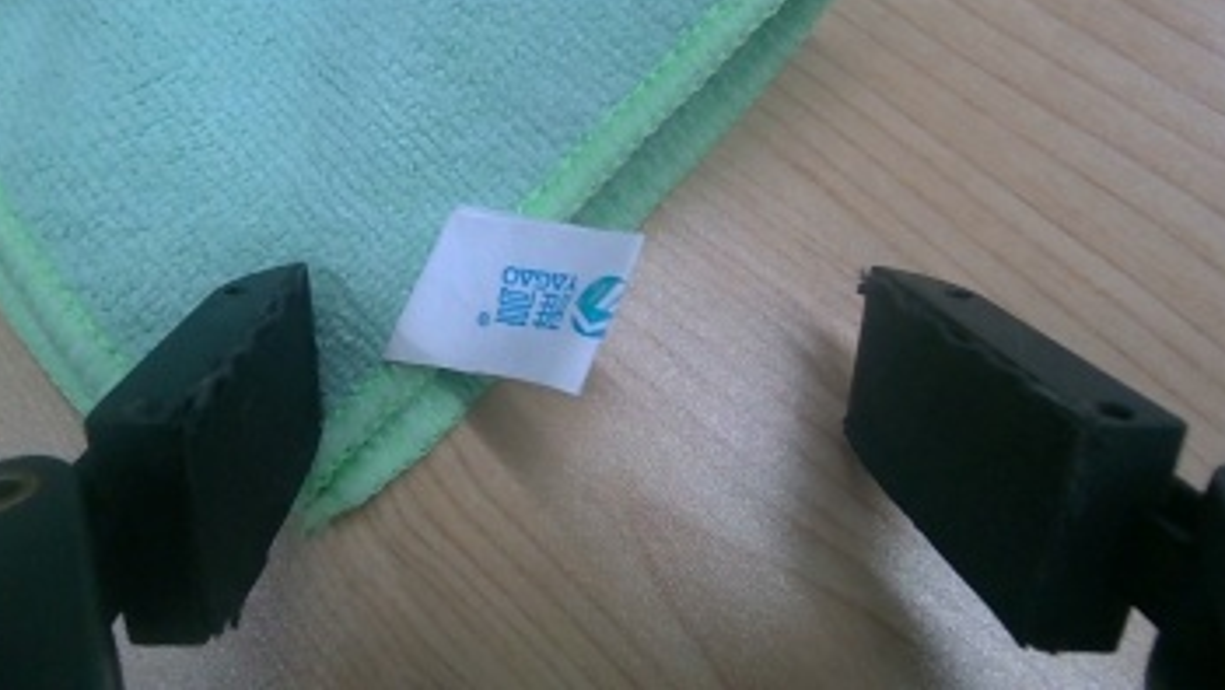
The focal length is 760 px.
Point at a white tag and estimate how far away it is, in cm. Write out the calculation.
Location: (512, 302)
Edges: (421, 280), (610, 315)
Span in the image = sqrt((610 - 421)^2 + (315 - 280)^2) = 192 px
Actual span: about 2.4 cm
Depth = focal length * actual span / span in the image = 760 * 2.4 / 192 = 9.5 cm
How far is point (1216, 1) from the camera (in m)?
0.128
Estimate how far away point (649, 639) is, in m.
0.095
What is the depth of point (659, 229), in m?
0.117
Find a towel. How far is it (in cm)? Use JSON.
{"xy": [278, 50], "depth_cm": 10.3}
